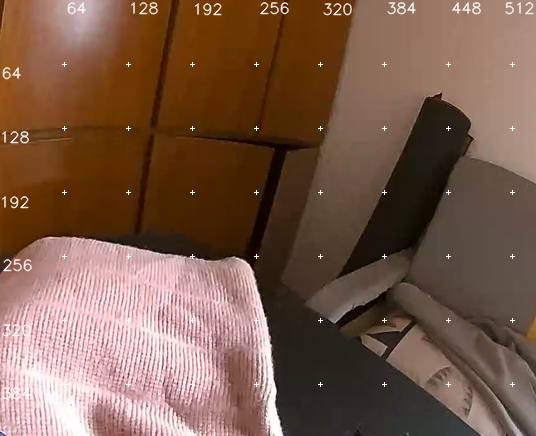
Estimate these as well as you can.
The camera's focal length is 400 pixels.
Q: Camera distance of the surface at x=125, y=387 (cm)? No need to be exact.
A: Approx. 20 cm
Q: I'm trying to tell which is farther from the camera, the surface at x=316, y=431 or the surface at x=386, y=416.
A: The surface at x=386, y=416
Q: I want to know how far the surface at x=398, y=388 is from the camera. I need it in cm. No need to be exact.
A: Approx. 48 cm
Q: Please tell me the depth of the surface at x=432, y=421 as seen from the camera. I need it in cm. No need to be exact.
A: Approx. 44 cm
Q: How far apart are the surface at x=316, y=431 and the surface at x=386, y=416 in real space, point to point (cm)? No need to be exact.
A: Approx. 11 cm
